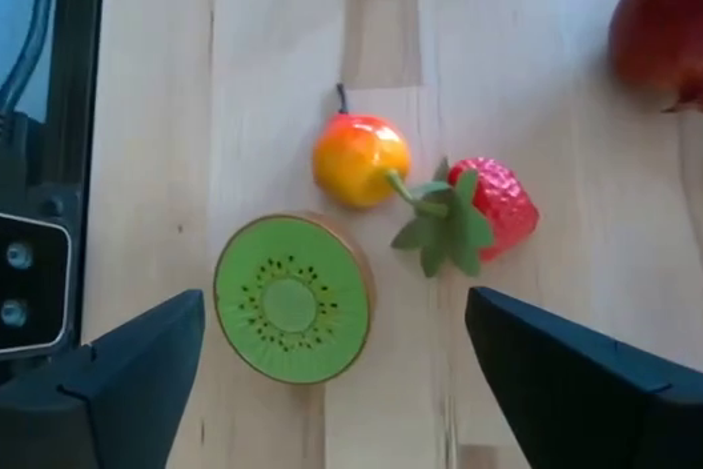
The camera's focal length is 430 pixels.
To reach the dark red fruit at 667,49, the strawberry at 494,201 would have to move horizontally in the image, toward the right.
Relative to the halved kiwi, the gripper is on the right.
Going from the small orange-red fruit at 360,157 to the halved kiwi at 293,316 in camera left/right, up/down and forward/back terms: 2 cm to the left, 5 cm down and 1 cm back.
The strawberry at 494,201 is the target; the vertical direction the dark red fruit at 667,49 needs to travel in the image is down.
